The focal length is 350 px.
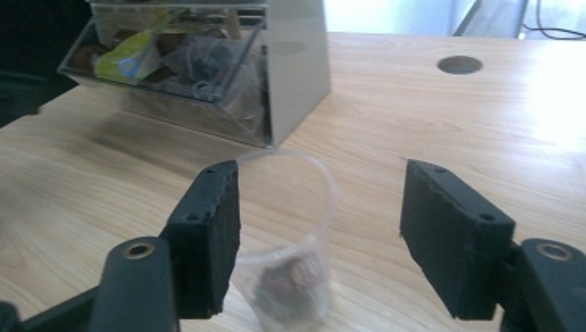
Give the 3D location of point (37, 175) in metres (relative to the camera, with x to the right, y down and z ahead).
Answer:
(-0.284, 0.011, 0.378)

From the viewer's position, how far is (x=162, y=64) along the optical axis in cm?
36.6

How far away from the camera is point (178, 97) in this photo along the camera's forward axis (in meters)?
0.294

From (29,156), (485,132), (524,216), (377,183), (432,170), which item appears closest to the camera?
(432,170)

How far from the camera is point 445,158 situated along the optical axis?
294mm

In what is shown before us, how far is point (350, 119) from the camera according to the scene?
0.362m

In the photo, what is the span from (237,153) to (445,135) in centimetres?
20.0

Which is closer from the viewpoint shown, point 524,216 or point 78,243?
point 524,216

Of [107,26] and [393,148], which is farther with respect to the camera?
[107,26]

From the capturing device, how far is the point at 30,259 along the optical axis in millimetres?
282

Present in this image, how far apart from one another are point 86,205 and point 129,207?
1.89 inches

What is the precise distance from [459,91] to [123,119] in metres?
0.408

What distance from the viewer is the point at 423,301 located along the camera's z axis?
20.5cm

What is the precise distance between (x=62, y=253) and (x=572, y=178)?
0.404 meters

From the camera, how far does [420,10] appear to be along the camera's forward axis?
1.800 metres

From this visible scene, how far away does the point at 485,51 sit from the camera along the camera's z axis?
1.403 feet

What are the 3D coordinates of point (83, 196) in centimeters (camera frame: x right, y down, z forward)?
(-20.7, 3.0, 33.6)
